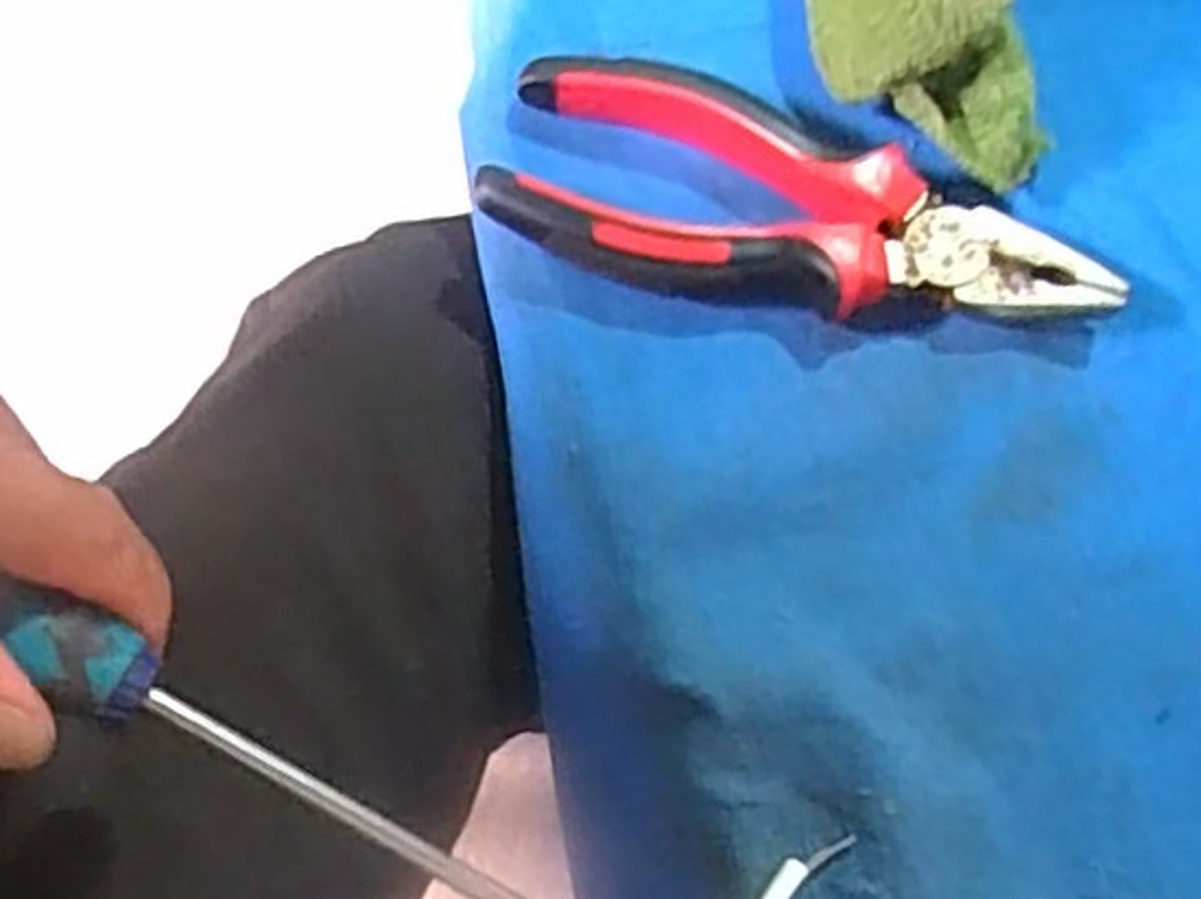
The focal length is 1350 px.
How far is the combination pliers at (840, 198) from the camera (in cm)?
34.6
